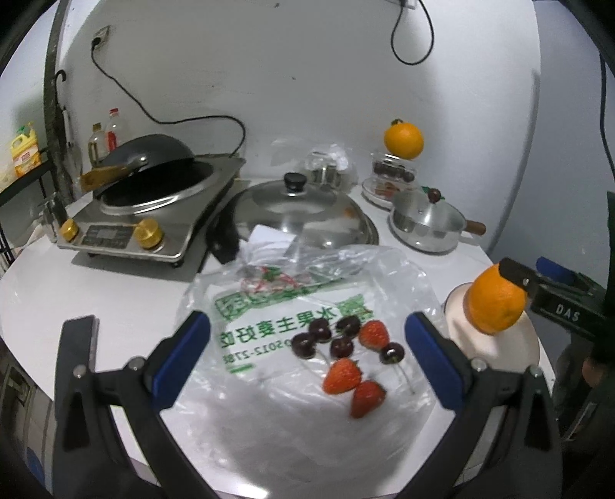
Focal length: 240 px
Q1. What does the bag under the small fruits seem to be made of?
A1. Clear, thin plastic

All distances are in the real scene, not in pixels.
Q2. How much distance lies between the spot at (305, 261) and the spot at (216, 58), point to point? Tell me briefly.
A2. Close to 0.61 m.

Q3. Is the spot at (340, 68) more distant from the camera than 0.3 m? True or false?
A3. true

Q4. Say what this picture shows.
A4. A wrist-camera view shows a white table with fruit and cookware on it, with gripper fingers in the foreground.

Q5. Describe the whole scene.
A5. A white table stands against a pale wall, holding a hot plate with a dark pan, a lidded pan, a metal pot and a plate. Strawberries and dark round fruits lie on a plastic bag in the middle, and there are larger orange fruits on the right. Gripper fingers with blue pads reach in from the bottom, and part of another black device is visible at the right edge.

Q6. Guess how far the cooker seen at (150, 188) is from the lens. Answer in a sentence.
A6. It's roughly 0.36 m from the lens.

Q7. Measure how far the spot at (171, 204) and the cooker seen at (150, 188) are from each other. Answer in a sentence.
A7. I'd say 0.08 m.

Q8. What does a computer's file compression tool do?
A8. Makes files take up less space

